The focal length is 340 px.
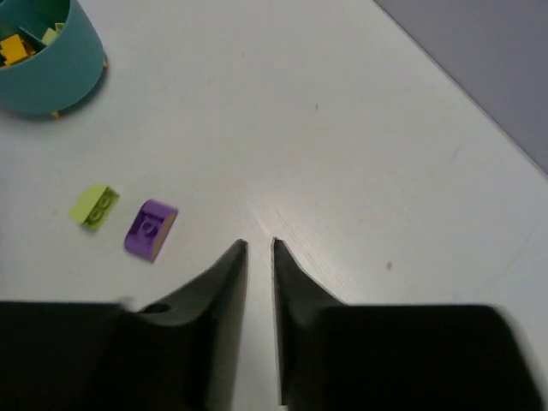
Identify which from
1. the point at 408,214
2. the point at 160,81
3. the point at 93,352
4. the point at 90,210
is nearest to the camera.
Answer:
the point at 93,352

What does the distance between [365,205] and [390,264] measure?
7.0 cm

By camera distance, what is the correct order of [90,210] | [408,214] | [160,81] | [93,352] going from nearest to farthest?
1. [93,352]
2. [90,210]
3. [408,214]
4. [160,81]

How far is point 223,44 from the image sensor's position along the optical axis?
1.467 ft

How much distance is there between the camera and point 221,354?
7.9 cm

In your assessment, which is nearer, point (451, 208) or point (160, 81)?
point (451, 208)

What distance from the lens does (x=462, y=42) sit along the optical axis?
385 millimetres

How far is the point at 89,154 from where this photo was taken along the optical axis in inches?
15.73

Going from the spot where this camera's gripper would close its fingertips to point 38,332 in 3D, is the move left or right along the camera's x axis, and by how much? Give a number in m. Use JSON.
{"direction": "left", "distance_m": 0.017}

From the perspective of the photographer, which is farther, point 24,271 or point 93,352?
point 24,271

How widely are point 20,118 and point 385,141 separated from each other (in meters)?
0.453

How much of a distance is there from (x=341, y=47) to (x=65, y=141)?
37.0cm

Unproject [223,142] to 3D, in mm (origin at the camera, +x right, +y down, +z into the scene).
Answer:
(-60, -82, 403)

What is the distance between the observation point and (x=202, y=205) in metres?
0.379

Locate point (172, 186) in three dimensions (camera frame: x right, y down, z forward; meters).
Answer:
(-0.117, -0.028, 0.386)

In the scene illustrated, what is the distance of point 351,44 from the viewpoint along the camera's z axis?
1.458ft

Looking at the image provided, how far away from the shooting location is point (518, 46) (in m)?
0.337

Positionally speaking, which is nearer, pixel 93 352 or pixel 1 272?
pixel 93 352

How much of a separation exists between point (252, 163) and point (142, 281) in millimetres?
178

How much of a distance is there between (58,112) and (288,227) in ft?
1.058

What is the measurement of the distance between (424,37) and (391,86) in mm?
76

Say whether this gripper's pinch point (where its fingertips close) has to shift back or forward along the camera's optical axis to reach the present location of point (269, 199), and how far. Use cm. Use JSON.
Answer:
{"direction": "forward", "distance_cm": 23.1}

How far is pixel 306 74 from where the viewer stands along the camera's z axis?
0.431 m

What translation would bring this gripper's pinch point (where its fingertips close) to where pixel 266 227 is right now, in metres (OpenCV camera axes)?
(-0.002, 0.002, 0.222)

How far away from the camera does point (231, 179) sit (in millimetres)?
388

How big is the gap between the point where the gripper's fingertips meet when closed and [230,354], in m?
0.059

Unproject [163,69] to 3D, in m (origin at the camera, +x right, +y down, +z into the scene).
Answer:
(-0.145, -0.184, 0.435)
